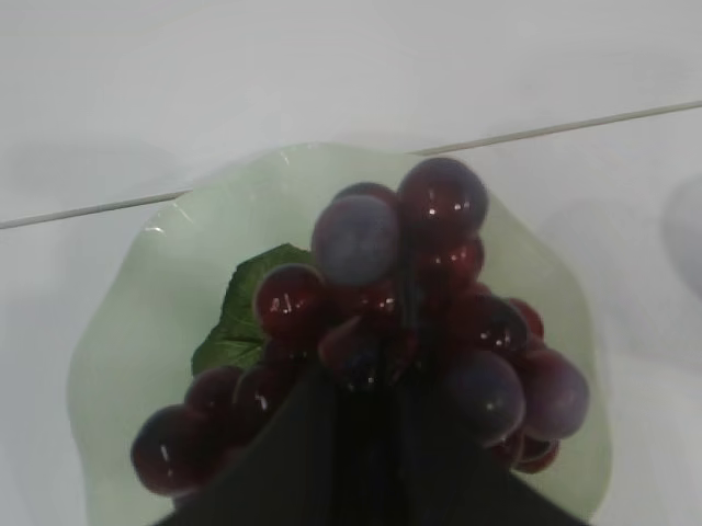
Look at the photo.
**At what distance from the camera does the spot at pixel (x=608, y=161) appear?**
32.3 centimetres

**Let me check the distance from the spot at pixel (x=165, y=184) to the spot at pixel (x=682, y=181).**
30.2 centimetres

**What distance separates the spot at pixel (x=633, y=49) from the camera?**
35.3 centimetres

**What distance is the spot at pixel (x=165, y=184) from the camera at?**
31.3 centimetres

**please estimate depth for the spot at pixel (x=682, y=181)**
31.9 centimetres

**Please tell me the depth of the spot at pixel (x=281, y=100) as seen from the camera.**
33.5 centimetres

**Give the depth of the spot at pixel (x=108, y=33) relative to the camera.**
35.0 centimetres

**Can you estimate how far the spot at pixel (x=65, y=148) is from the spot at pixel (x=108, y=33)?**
8.6 centimetres

